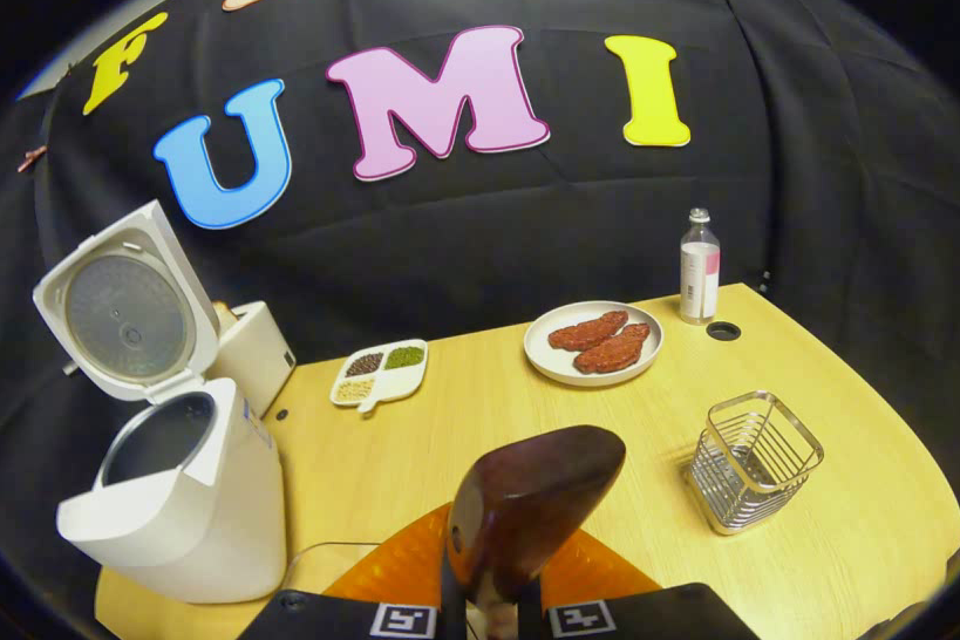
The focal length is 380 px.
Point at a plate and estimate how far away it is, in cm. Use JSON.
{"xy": [549, 359], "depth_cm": 52.9}
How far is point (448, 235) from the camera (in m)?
0.665
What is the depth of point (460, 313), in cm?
75.1
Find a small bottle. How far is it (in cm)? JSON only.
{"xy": [700, 245], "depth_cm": 47.6}
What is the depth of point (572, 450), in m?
0.074
